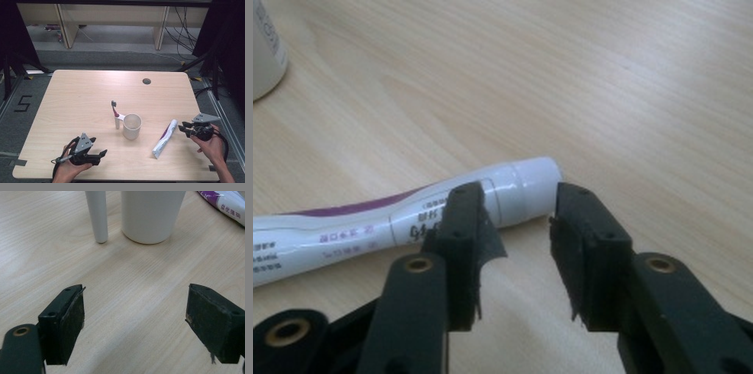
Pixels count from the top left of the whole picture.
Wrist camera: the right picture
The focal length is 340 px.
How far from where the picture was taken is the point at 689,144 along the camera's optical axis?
21.1 centimetres

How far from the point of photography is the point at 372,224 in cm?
13.3

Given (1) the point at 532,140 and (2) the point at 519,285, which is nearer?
(2) the point at 519,285

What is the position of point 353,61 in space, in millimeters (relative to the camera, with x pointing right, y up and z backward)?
(-102, 86, -226)

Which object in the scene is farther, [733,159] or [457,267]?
[733,159]

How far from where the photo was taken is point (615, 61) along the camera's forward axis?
247 mm

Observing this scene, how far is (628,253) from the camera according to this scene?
0.07m

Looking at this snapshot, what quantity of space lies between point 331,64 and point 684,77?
0.800 ft

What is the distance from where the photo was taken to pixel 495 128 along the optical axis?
0.20 m

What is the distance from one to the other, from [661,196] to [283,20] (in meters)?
0.29

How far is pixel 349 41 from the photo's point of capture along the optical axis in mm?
236

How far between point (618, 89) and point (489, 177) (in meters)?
0.13

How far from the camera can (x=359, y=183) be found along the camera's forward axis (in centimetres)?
17.8

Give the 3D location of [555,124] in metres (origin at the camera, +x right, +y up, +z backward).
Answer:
(0.032, 0.039, -0.211)

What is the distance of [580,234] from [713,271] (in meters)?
0.12

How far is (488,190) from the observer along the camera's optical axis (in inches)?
5.78

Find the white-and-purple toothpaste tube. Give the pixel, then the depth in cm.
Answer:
(334, 229), 13.1 cm

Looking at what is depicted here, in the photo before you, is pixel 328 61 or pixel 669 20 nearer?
pixel 328 61
